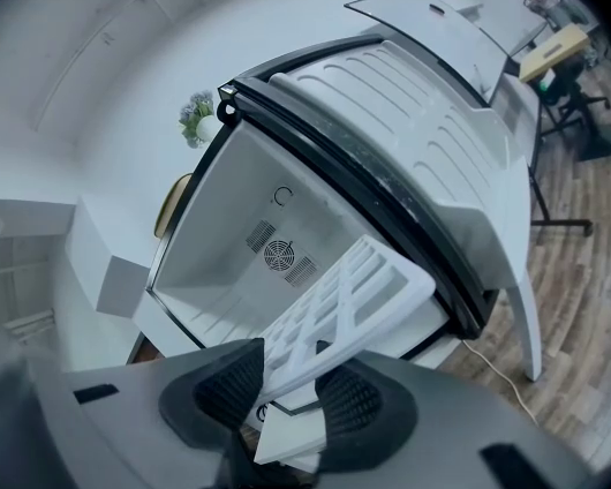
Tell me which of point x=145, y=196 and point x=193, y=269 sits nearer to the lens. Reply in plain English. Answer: Point x=193, y=269 is closer to the camera.
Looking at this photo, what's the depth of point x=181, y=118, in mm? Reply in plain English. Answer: Roughly 340 mm.
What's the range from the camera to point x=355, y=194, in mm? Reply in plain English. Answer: Somewhere near 166 mm.
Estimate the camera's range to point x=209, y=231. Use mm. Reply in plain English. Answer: 317 mm from the camera.
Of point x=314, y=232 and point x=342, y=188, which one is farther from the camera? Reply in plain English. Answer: Point x=314, y=232, I'd say.
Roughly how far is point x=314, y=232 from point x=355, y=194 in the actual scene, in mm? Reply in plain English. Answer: Just about 252 mm.
